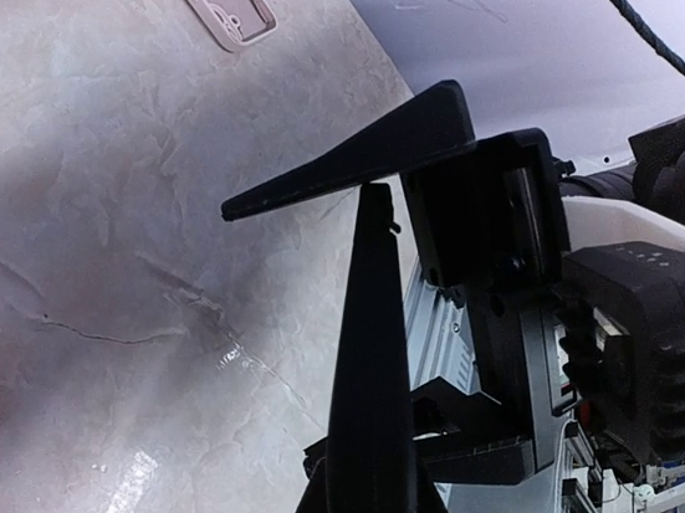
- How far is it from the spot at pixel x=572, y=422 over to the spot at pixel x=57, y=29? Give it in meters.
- About 0.854 m, straight-line.
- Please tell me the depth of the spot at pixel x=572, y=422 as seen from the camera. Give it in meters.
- Roughly 0.668 m from the viewpoint.
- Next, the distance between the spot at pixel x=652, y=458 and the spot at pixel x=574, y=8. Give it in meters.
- Looks like 0.608 m.
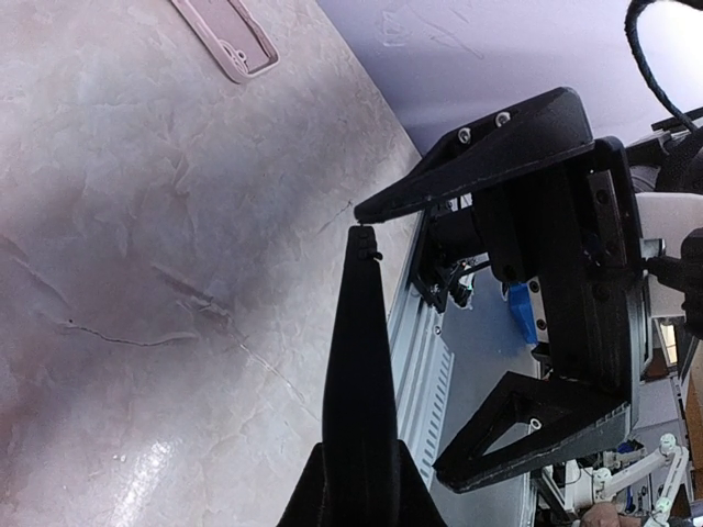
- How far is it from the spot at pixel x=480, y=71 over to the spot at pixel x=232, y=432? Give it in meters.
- About 0.583 m, straight-line.
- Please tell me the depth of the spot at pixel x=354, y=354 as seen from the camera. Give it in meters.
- Roughly 0.072 m from the viewpoint.
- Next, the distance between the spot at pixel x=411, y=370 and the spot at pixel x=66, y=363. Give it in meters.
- Looks like 0.297 m.
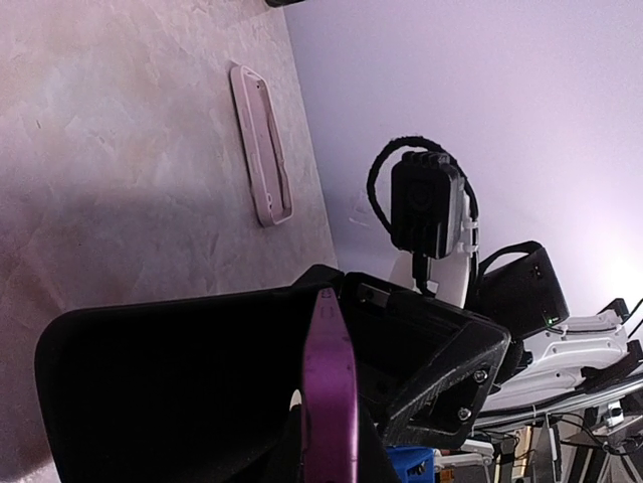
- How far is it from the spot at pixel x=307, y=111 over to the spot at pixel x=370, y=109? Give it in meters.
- About 0.113 m, straight-line.
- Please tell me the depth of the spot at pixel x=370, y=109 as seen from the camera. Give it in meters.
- Roughly 0.598 m from the viewpoint.
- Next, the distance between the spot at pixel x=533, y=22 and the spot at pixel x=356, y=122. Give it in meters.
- Looks like 0.407 m.
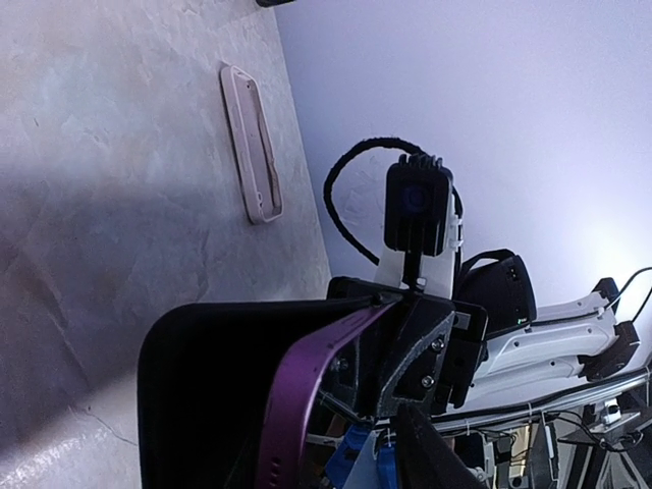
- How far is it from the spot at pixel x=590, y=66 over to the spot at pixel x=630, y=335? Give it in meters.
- About 0.515 m, straight-line.
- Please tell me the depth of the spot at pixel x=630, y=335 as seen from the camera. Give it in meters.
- Roughly 0.307 m from the viewpoint.
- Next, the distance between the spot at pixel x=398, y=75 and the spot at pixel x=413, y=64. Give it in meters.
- Looks like 0.034 m.
